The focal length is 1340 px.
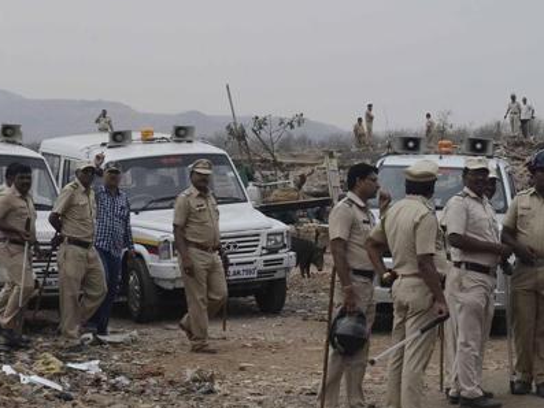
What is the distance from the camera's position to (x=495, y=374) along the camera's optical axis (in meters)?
11.5

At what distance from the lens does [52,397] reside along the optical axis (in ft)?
32.0

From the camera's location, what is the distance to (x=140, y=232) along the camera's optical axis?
14660 millimetres

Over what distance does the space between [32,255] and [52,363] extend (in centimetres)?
176

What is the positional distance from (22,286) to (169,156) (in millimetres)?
3857

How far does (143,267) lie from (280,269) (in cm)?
154

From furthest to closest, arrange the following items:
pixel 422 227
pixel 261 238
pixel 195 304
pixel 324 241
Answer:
pixel 324 241 → pixel 261 238 → pixel 195 304 → pixel 422 227

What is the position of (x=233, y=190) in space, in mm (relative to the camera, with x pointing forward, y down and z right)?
(15880, -154, -453)

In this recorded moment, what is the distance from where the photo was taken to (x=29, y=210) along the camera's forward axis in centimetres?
1242

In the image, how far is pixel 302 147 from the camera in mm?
54227

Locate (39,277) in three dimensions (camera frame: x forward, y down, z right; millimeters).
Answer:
(13586, 738, -2345)

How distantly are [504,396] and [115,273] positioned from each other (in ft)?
15.3

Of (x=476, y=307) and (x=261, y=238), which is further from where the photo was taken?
(x=261, y=238)

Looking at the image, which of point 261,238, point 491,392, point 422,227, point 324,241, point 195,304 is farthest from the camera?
point 324,241

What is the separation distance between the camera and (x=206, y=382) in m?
10.9

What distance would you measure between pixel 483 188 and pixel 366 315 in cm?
123

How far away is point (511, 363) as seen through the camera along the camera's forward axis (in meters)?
10.5

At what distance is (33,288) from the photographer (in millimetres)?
12396

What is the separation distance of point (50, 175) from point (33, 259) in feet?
6.39

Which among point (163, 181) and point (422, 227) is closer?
point (422, 227)

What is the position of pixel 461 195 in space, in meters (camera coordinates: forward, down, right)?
(9.53, -0.06, 1.34)

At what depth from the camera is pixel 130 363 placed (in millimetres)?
11902

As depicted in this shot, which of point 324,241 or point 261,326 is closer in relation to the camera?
point 261,326
